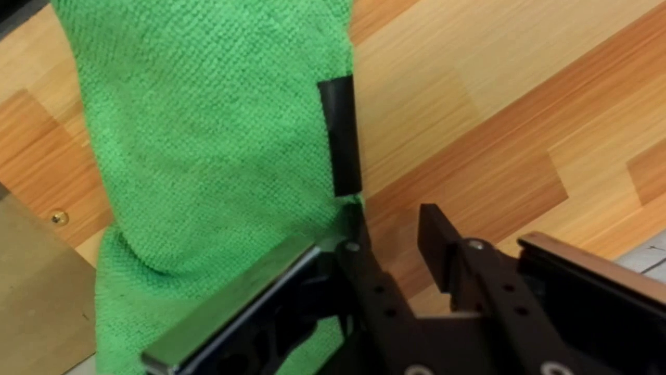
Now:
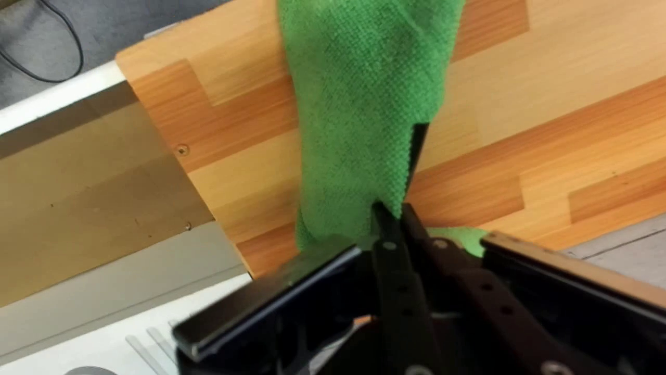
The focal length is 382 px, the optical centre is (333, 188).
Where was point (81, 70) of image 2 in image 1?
hidden
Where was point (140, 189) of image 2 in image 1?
[74, 278]
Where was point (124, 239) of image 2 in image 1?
[71, 344]
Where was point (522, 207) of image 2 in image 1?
[565, 196]
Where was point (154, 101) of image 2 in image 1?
[2, 156]
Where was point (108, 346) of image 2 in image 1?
out of view
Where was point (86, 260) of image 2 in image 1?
out of view
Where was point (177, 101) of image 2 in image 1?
[30, 151]
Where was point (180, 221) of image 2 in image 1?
hidden
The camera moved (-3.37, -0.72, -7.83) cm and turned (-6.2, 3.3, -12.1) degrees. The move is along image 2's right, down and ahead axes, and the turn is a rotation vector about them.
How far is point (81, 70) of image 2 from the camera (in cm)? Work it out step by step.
Same point in image 1: hidden, so can't triangulate
Depth ≈ 75.1 cm
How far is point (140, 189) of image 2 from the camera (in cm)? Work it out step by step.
Same point in image 1: (74, 278)
Lens distortion: small
Corrected for the turn = (74, 278) rotated by (6.2, -3.3, 12.1) degrees = (35, 179)
Parallax in x = 35 - 140 = -105 px
Pixels from centre = 35 - 333 = -298 px
Depth = (focal length × move right - pixels from centre × move ahead) / parallax = (382 × (-3.37) - (-298) × (-7.83)) / (-105) = (-1287.34 - 2333.34) / (-105) = -3620.68 / (-105) = 34.5 cm
